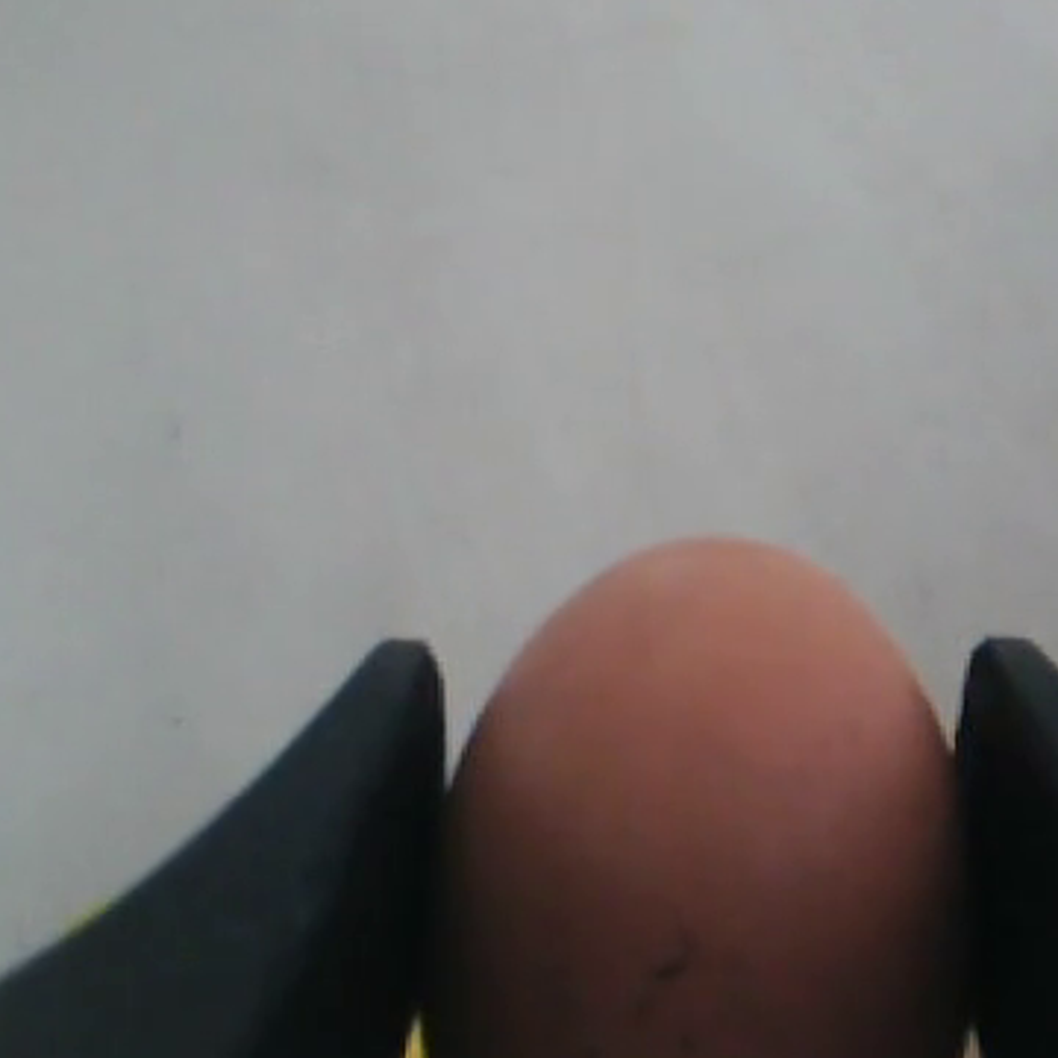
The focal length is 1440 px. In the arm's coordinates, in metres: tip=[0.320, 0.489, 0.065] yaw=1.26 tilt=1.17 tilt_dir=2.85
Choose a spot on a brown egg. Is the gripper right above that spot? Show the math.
Brown egg: pixel (700, 927)
Spot straight below the gripper: (706, 745)
Gap right in the image ≈ -0.001 m
Gap up in the image ≈ -0.024 m
Image right, in the arm's axes = (cos(yaw), sin(yaw)) = (cos(1.26), sin(1.26)) = (0.306, 0.952)
Image up, in the arm's axes = (-sin(yaw), cos(yaw)) = (-0.952, 0.306)
Move = gap right · image right + gap up · image up = -0.001 · (0.306, 0.952) + (-0.024) · (-0.952, 0.306) = (0.023, -0.008) m
Target = tip + move = (0.320, 0.489) + (0.023, -0.008) = (0.343, 0.481) m
Distance to move = √(0.023² + (-0.008)²) = 0.024 m
Lined up (within 0.02 m)? 0.024 ≥ 0.02, so no
